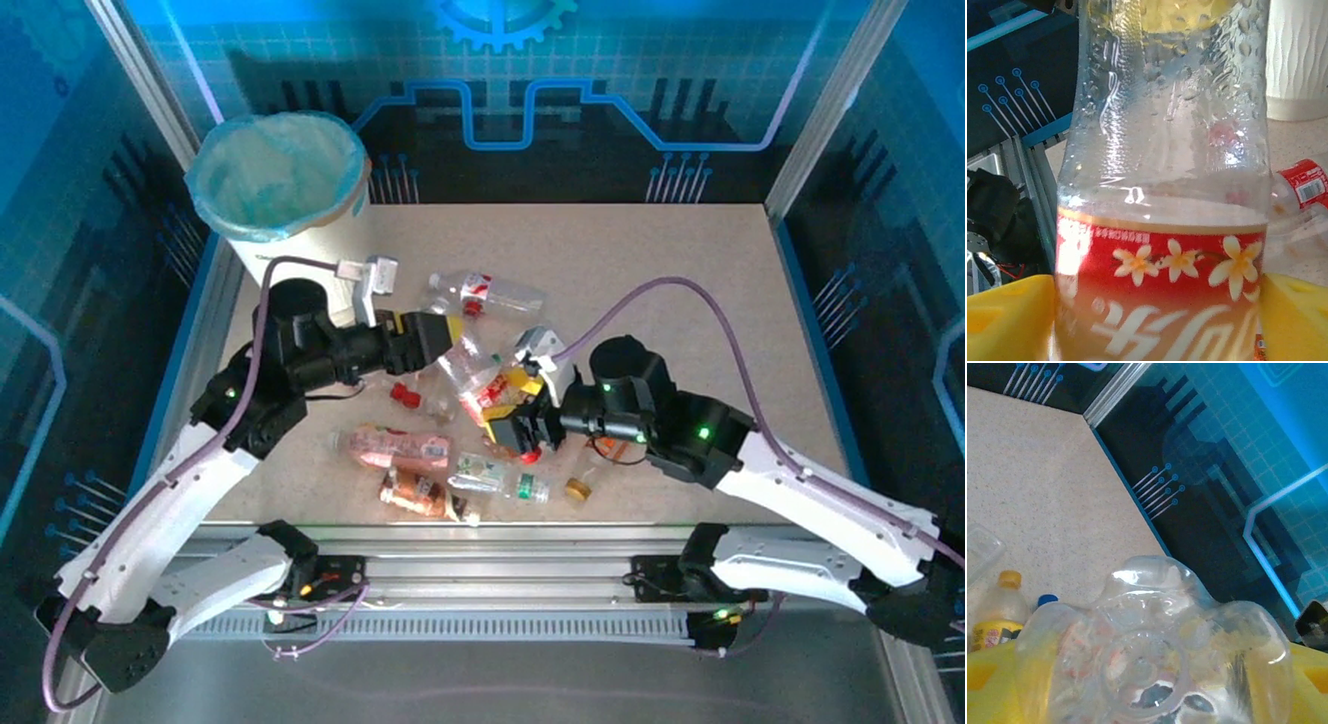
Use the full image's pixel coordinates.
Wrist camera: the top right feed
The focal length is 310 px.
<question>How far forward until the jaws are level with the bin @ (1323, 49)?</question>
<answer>37.5 cm</answer>
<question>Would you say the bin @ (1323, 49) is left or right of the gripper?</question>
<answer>right</answer>
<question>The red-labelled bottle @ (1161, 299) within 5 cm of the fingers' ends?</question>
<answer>yes</answer>
